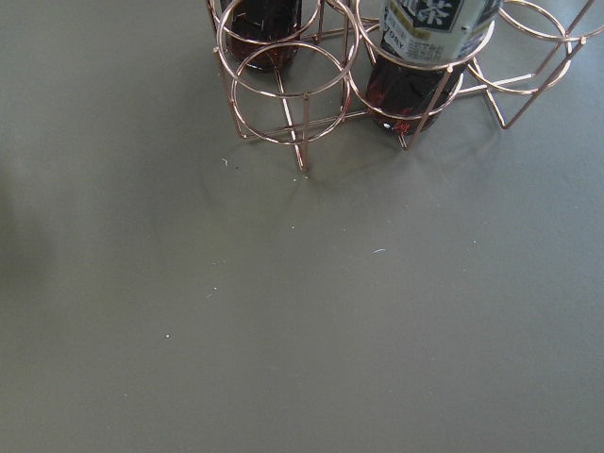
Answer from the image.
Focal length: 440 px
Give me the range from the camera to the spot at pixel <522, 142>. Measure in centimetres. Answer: 37.7 centimetres
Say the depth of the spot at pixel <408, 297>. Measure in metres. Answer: 0.339 metres
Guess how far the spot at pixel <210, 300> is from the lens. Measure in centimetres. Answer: 33.8 centimetres
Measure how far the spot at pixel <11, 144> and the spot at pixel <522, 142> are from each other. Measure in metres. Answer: 0.438 metres
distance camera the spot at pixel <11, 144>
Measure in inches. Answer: 14.7 inches
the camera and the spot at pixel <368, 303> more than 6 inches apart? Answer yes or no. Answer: Yes
